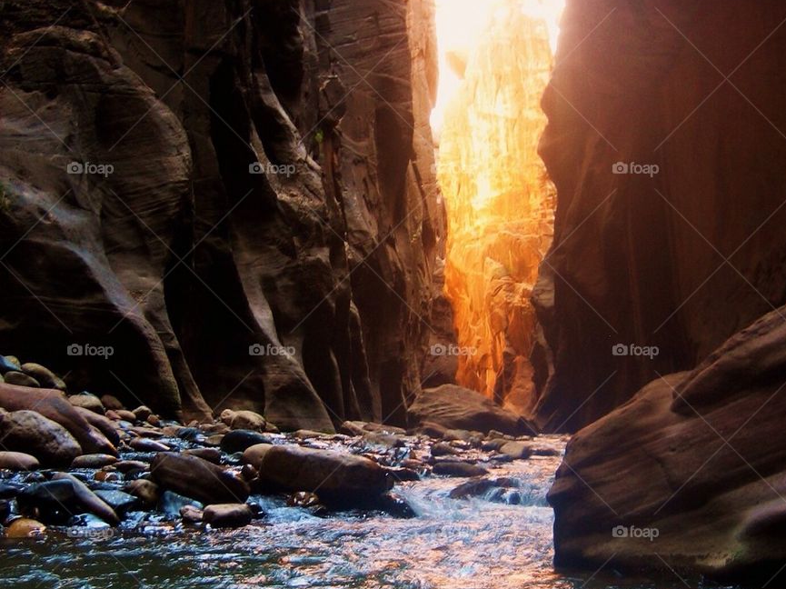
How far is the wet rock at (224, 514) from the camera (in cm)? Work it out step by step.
Edges: (202, 517), (253, 514)
Real size ~ 37.7 cm
Size in pixels = sqrt((253 - 202)**2 + (517 - 514)**2) = 51 px
Focal length ~ 910 px
Depth = focal length * real size / size in pixels = 910 * 37.7 / 51 = 672.7 cm
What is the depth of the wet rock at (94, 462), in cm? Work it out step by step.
Edges: (72, 461), (116, 461)
Real size ~ 36.3 cm
Size in pixels = 116 - 72 = 44 px
Depth = focal length * real size / size in pixels = 910 * 36.3 / 44 = 750.8 cm
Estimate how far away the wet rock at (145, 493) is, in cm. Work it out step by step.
Edges: (130, 480), (158, 505)
Real size ~ 28.1 cm
Size in pixels = sqrt((158 - 130)**2 + (505 - 480)**2) = 38 px
Depth = focal length * real size / size in pixels = 910 * 28.1 / 38 = 672.9 cm
